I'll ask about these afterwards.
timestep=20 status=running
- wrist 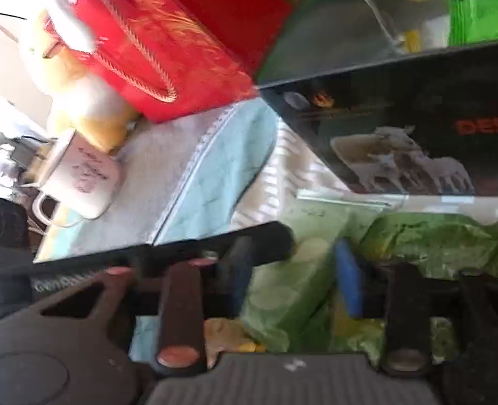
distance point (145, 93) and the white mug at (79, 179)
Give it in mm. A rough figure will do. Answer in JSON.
{"answer_mm": 126}

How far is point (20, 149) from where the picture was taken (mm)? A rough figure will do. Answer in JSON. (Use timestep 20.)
{"answer_mm": 701}

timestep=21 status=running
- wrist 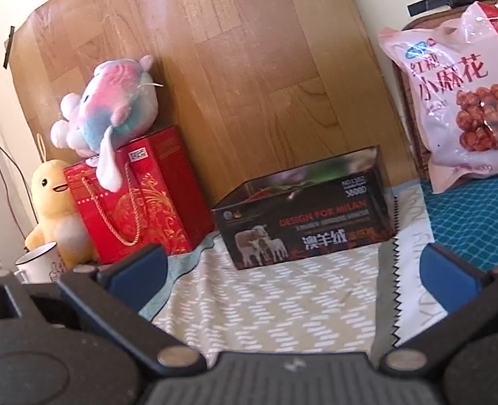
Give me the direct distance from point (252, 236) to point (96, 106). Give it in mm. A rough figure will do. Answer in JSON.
{"answer_mm": 308}

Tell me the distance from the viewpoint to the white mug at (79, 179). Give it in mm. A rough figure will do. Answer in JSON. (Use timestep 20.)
{"answer_mm": 420}

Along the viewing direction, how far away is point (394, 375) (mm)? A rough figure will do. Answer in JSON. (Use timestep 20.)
{"answer_mm": 55}

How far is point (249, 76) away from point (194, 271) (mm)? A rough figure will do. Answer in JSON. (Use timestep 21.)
{"answer_mm": 304}

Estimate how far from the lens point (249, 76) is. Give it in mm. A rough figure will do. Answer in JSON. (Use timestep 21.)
{"answer_mm": 580}

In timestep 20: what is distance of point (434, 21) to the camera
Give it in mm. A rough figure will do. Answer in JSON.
{"answer_mm": 196}

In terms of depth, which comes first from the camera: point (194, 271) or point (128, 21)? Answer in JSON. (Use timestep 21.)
{"answer": "point (194, 271)"}

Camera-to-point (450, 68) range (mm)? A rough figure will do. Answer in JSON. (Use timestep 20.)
{"answer_mm": 94}

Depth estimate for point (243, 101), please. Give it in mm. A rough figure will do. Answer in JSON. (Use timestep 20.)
{"answer_mm": 339}

